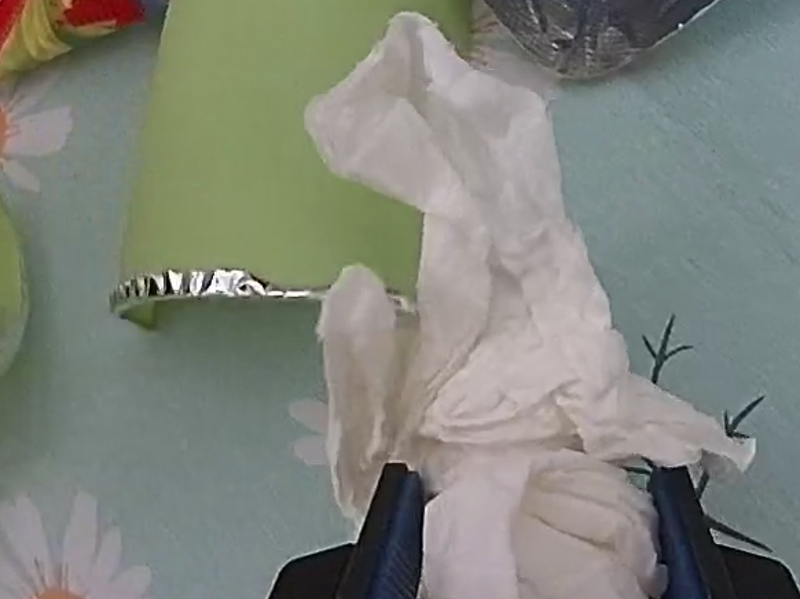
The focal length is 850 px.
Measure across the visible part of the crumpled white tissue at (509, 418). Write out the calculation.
Actual size ≈ 5.0 cm
Opposite edges: (327, 430), (692, 407)
Apparent size = √((692 - 327)² + (430 - 407)²) = 366 px
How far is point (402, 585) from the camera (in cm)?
9.8
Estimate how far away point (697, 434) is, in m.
0.111
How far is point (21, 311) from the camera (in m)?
0.164
